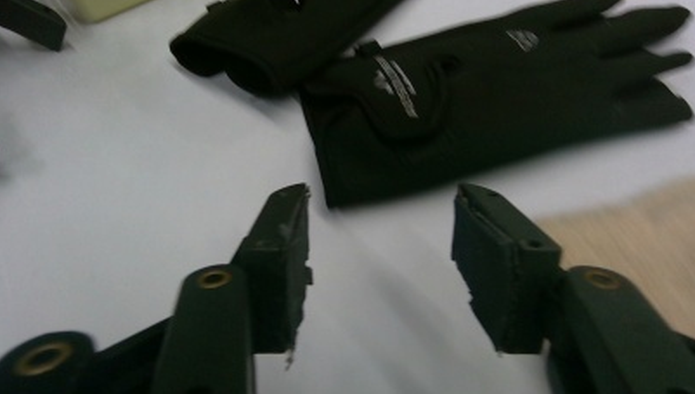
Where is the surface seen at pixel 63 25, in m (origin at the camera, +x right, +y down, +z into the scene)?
(-0.163, -0.099, 0.214)

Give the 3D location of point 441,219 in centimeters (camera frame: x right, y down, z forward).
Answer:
(3.9, 0.9, 15.8)

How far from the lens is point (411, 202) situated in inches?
6.42

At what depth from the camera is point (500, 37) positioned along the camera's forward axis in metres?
0.195

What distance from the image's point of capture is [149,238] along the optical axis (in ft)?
0.525

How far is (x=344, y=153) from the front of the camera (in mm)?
165

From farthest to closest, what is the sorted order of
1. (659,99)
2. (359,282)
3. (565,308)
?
(659,99)
(359,282)
(565,308)

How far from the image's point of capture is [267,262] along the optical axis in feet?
0.241

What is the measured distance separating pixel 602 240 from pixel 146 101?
227 millimetres

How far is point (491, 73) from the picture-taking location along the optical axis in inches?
7.16

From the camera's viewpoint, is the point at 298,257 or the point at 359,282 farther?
the point at 359,282

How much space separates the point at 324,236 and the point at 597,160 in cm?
12.9

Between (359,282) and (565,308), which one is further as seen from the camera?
(359,282)

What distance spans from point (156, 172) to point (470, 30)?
0.597 ft

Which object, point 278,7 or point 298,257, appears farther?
point 278,7

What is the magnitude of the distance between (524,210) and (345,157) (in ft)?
0.260

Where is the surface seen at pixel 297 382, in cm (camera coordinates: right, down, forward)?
(-1.7, 6.3, 12.8)

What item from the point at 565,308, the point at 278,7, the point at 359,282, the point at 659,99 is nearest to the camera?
the point at 565,308

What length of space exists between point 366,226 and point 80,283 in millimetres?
118

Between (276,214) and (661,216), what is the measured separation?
0.531 feet

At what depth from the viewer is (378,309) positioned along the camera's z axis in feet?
0.458

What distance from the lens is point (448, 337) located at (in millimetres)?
133

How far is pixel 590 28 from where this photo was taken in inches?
7.89
